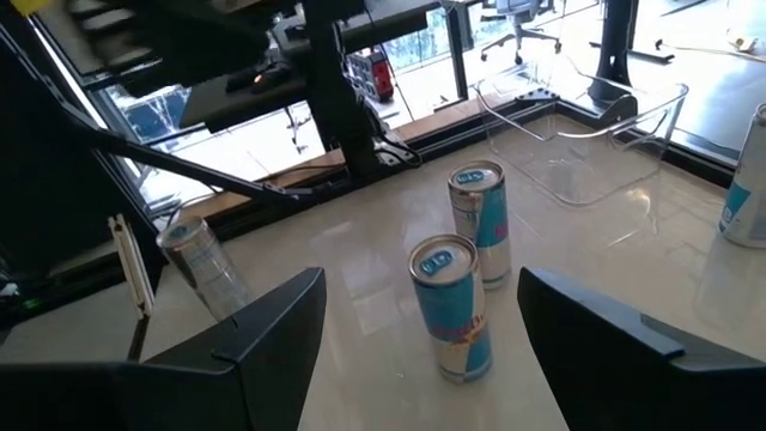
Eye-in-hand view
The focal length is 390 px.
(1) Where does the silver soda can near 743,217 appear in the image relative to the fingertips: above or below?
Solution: above
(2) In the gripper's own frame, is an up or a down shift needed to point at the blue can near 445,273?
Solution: down
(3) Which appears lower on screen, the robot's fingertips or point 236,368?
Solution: point 236,368
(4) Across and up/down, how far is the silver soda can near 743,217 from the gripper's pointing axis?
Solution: right by 13.0 inches / down by 3.0 inches
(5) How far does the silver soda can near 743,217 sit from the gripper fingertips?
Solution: approx 16.6 inches
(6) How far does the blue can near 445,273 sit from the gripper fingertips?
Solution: approx 6.8 inches
